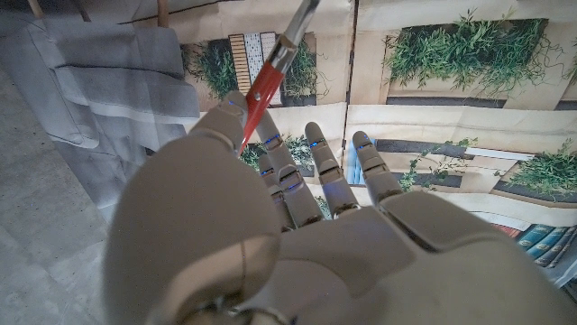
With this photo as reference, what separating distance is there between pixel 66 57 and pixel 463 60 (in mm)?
896

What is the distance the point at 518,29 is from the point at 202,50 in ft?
1.828

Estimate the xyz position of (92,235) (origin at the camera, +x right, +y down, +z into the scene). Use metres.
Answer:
(-0.821, 0.256, 0.848)

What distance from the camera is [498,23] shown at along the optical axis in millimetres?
331

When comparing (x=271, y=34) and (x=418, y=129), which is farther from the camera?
(x=418, y=129)

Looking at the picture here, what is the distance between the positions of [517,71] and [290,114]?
415mm

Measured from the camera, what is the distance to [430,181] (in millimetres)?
512

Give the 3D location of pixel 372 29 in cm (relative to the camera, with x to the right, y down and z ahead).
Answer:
(16.2, -24.1, 37.5)

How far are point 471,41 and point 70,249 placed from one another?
1.342m

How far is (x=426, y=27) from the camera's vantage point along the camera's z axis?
35.8cm

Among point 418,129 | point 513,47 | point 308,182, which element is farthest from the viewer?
point 308,182

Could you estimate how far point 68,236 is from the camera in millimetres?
770

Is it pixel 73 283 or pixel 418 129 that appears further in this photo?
pixel 73 283

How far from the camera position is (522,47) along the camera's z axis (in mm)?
338

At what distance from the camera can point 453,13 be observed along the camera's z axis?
33.9cm

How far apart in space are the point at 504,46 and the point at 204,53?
1.793ft

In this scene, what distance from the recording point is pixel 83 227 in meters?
0.813

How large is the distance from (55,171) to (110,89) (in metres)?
0.423

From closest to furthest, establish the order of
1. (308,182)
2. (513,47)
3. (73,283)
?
(513,47) < (308,182) < (73,283)

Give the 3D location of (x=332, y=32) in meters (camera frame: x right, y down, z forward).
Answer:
(0.089, -0.242, 0.385)

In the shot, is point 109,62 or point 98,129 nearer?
point 109,62

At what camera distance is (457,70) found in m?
0.381

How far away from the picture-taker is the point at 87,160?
0.685m
